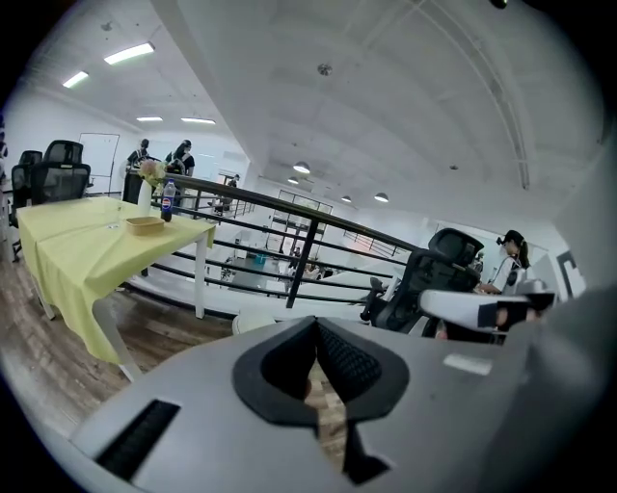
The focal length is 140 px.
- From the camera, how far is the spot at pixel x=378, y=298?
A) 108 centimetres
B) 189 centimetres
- A)
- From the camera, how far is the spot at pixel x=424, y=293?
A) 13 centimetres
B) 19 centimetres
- A)
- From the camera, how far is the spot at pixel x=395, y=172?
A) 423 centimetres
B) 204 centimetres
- A)
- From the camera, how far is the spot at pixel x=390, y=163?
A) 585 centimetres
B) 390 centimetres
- B)
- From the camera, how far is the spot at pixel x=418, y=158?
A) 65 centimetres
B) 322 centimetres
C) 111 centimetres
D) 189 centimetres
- B)
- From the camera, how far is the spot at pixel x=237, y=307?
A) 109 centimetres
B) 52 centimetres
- A)
